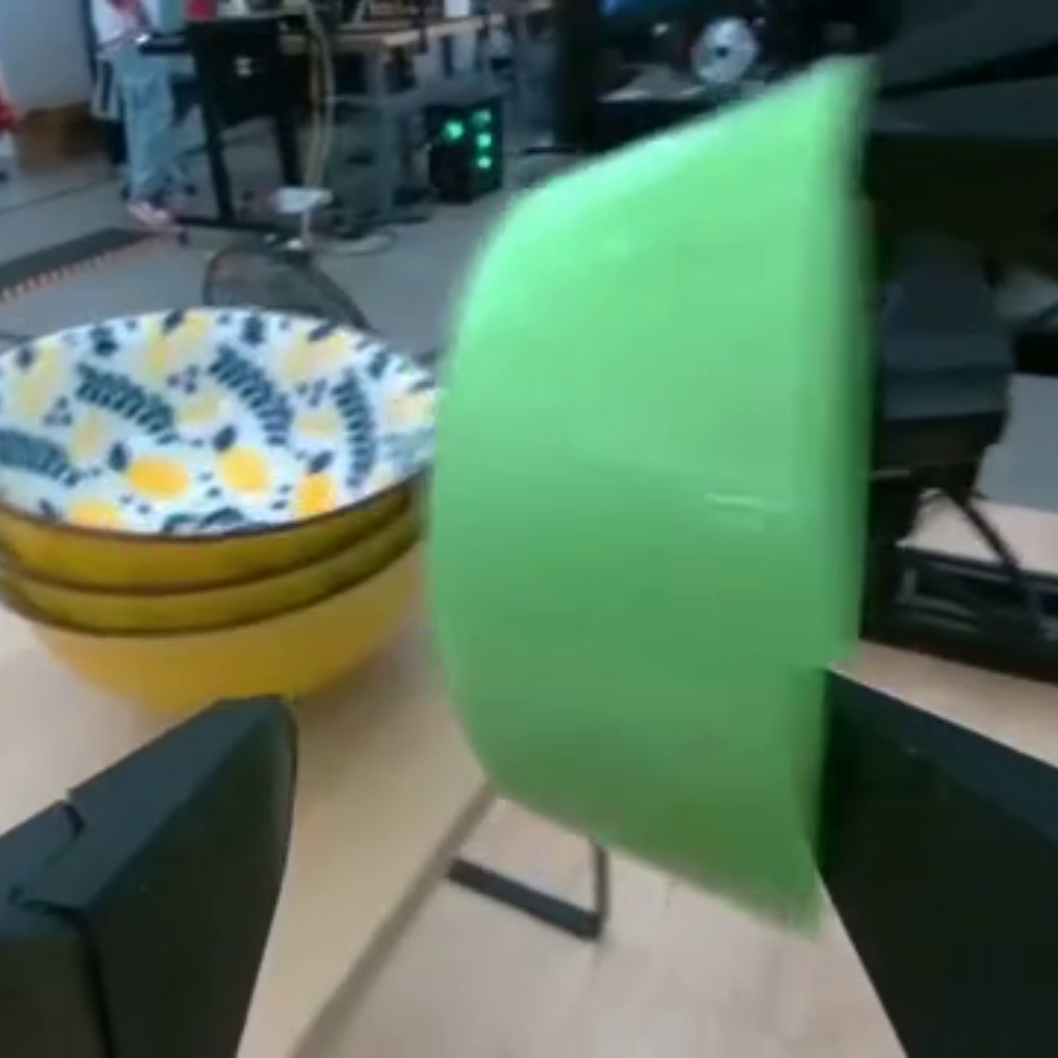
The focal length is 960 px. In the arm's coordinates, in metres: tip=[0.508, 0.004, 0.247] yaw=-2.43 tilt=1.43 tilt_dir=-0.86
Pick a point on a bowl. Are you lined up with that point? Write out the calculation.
Bowl: at (280, 656)
Going straight down, the gripper lands at: (531, 705)
Gap right in the image ≈ -0.047 m
Gap up in the image ≈ 0.085 m
Image right, in the arm's axes = (cos(yaw), sin(yaw)) = (cos(-2.43), sin(-2.43)) = (-0.757, -0.653)
Image up, in the arm's axes = (-sin(yaw), cos(yaw)) = (0.653, -0.757)
Move = gap right × image right + gap up × image up = -0.047 × (-0.757, -0.653) + 0.085 × (0.653, -0.757) = (0.091, -0.034) m
Target = tip + move = (0.508, 0.004) + (0.091, -0.034) = (0.599, -0.030) m
Distance to move = √(0.091² + (-0.034)²) = 0.097 m
Lined up (within 0.02 m)? 0.097 ≥ 0.02, so no
